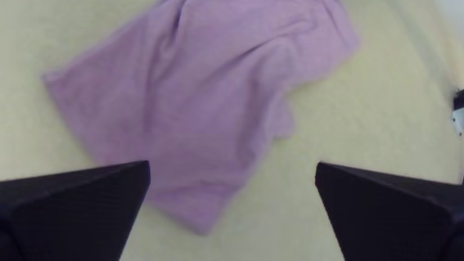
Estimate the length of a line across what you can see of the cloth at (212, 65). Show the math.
True size ≈ 17.3 cm
Edge pixels: (148, 11), (291, 131)
Size in pixels = √((291 - 148)² + (131 - 11)²) = 187 px
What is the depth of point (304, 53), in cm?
29.9
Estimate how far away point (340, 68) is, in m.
0.320
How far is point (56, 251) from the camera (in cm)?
4.8
